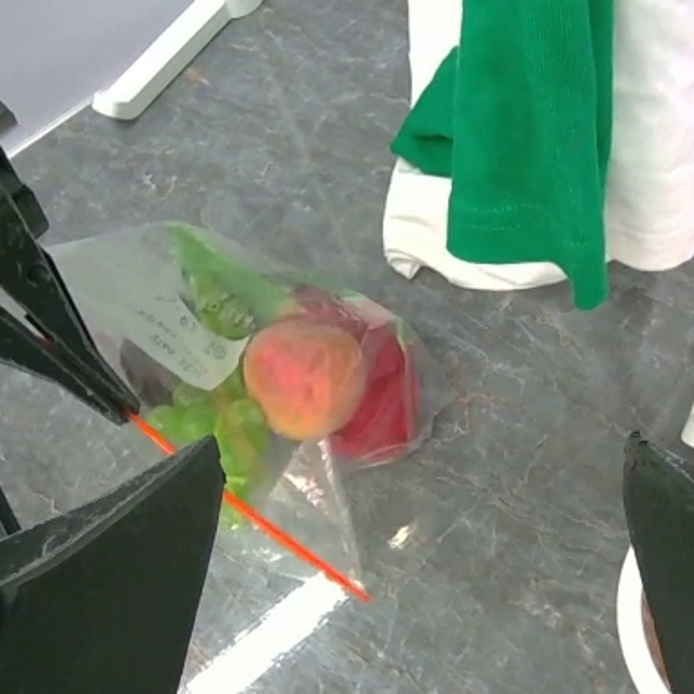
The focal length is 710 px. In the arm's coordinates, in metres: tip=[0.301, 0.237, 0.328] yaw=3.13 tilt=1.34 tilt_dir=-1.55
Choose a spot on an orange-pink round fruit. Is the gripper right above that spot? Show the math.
Orange-pink round fruit: pixel (302, 378)
Spot straight below the gripper: (500, 626)
Error right in the image: about -0.085 m
Error up in the image: about 0.104 m
Image right, in the arm's axes = (cos(yaw), sin(yaw)) = (cos(3.13), sin(3.13)) = (-1.000, 0.012)
Image up, in the arm's axes = (-sin(yaw), cos(yaw)) = (-0.012, -1.000)
Move = error right * image right + error up * image up = -0.085 * (-1.000, 0.012) + 0.104 * (-0.012, -1.000) = (0.084, -0.105) m
New position = tip + move = (0.301, 0.237) + (0.084, -0.105) = (0.385, 0.132) m
Length of the move = sqrt(0.084^2 + (-0.105)^2) = 0.134 m
Lined up (within 0.02 m)? 0.134 >= 0.02, so no
